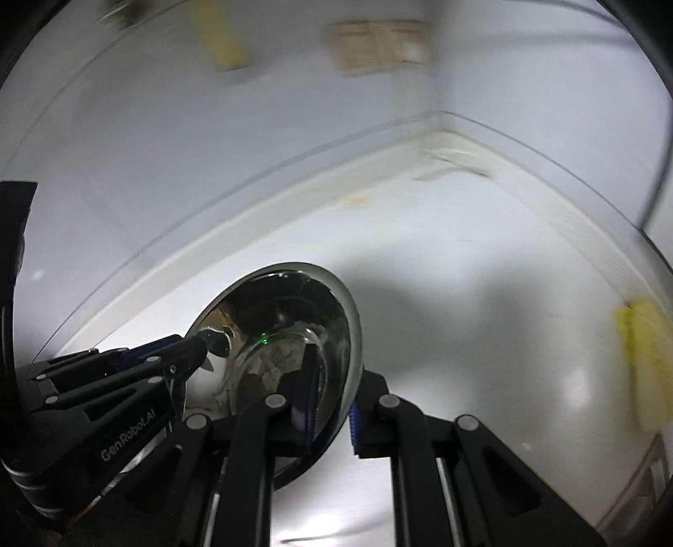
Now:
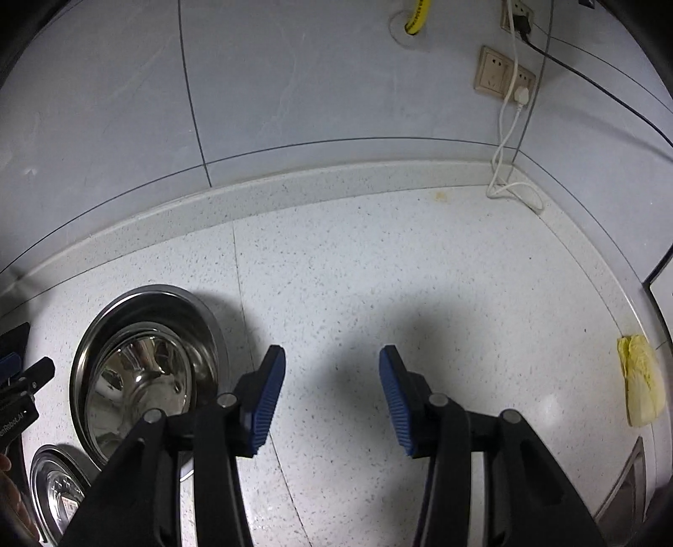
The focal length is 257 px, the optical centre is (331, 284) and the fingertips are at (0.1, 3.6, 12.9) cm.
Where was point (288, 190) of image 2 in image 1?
[205, 252]
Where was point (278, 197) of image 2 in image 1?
[201, 259]
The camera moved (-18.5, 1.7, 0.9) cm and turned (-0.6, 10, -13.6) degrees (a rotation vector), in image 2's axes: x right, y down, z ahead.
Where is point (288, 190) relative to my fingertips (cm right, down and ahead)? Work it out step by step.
Same point in image 1: (205, 252)
Lens distortion: too large to triangulate
Depth by eye ≈ 33.0 cm
Right of the camera ≈ -5.9 cm
Down from the camera ≈ -12.8 cm
From the fingertips = (right, down, depth) - fingertips = (-5.9, -12.8, 33.0) - (0.1, 3.6, 12.9) = (-6.0, -16.4, 20.1) cm
Is that point where the fingertips would close? no
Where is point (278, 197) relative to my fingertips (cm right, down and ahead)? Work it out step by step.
Same point in image 1: (201, 259)
Lens distortion: too large to triangulate
Depth by eye ≈ 33.2 cm
Right of the camera ≈ -7.3 cm
Down from the camera ≈ -12.0 cm
From the fingertips = (right, down, depth) - fingertips = (-7.3, -12.0, 33.2) - (0.1, 3.6, 12.9) = (-7.4, -15.6, 20.3) cm
Is that point where the fingertips would close? no
